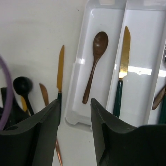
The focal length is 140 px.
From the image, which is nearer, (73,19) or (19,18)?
(73,19)

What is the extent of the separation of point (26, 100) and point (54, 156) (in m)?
0.159

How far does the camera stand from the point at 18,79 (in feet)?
1.101

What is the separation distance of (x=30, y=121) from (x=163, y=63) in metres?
0.275

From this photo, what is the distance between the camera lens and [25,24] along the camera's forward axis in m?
0.362

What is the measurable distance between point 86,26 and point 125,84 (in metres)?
0.156

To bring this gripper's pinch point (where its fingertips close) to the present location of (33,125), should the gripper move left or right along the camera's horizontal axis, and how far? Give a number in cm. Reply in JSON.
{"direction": "left", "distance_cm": 2.0}

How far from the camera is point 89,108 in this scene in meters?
0.311

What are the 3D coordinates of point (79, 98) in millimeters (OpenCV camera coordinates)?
(-9, 36, 318)

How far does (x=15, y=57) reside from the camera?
1.216ft

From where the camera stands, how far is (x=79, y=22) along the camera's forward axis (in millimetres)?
322

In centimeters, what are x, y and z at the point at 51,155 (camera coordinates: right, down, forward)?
(-2.4, 5.4, 10.0)

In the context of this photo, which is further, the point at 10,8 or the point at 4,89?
the point at 10,8

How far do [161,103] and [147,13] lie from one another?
0.187m

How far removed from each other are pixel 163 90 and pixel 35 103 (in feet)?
0.976

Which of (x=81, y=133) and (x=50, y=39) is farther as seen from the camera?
(x=50, y=39)

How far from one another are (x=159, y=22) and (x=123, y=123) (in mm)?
277

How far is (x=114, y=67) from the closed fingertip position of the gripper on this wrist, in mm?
175

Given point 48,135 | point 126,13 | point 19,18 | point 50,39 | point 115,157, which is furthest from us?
point 19,18

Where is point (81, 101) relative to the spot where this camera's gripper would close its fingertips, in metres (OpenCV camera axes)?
(0.006, 0.022, 0.168)

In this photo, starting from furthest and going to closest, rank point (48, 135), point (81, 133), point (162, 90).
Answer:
point (81, 133), point (162, 90), point (48, 135)

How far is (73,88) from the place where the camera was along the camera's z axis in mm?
301

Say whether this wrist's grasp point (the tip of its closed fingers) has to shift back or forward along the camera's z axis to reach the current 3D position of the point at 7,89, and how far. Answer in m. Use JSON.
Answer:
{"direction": "forward", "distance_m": 0.089}

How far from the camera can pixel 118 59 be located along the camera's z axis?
295 mm

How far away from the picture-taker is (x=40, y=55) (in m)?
0.349

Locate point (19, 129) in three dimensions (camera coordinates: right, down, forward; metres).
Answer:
(-0.033, 0.024, 0.069)

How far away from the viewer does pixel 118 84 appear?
29.1cm
